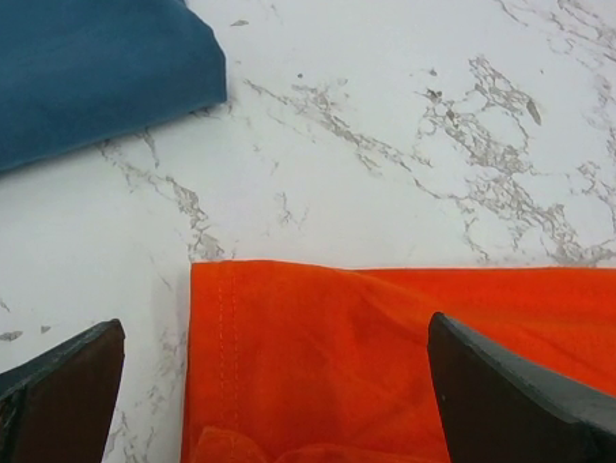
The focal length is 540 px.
Going straight from the folded dark teal-blue t-shirt at pixel (x=3, y=60) to the hem at pixel (x=212, y=360) covers 197 millimeters.
The distance of the point at (x=465, y=240) from the point at (x=477, y=72) is about 123 millimeters.
The camera sees the folded dark teal-blue t-shirt at pixel (x=3, y=60) at a depth of 274 millimeters.
The hem at pixel (x=212, y=360) is at a depth of 208 millimeters.
From the viewpoint of this photo, the point at (x=477, y=72) is 331 millimeters away.
